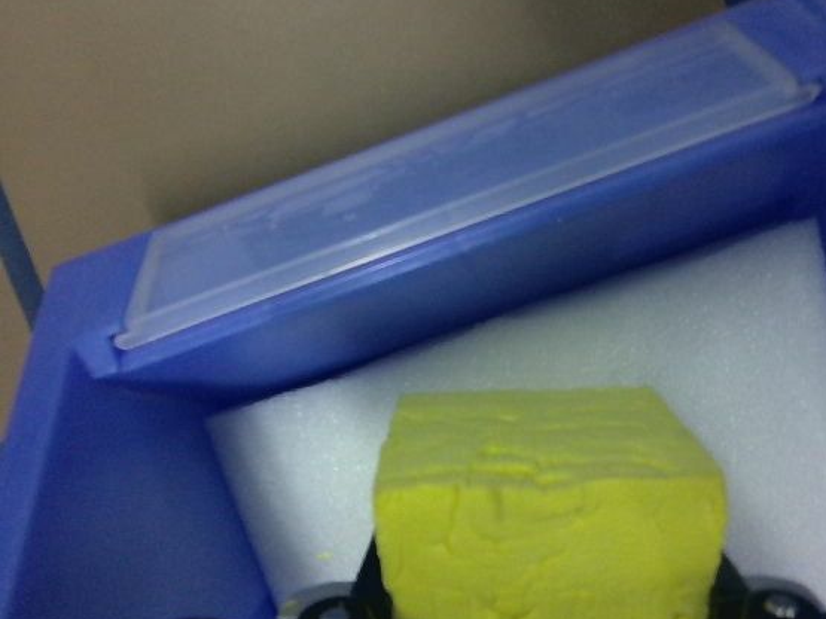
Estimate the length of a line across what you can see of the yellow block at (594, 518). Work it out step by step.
Real size ≈ 6.7 cm
Opposite edges: (374, 518), (727, 518)
Size in the image = 727 − 374 = 353 px
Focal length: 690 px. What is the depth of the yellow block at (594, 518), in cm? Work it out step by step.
Distance from the camera = focal length × real size / size in the image = 690 × 6.7 / 353 = 13.1 cm
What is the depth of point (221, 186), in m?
0.221
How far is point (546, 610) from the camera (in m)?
0.136
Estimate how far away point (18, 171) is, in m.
0.222
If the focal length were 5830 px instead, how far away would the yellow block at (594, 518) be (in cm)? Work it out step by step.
Distance from the camera = focal length × real size / size in the image = 5830 × 6.7 / 353 = 110.7 cm
